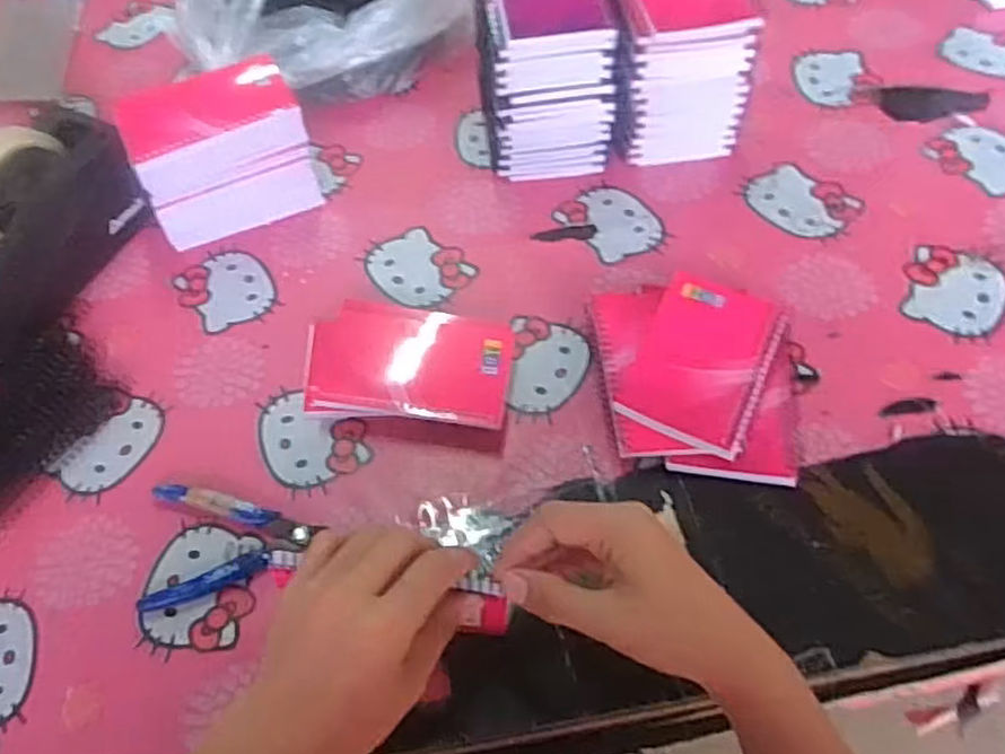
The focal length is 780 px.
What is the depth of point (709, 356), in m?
0.54
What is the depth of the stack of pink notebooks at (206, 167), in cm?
63.8
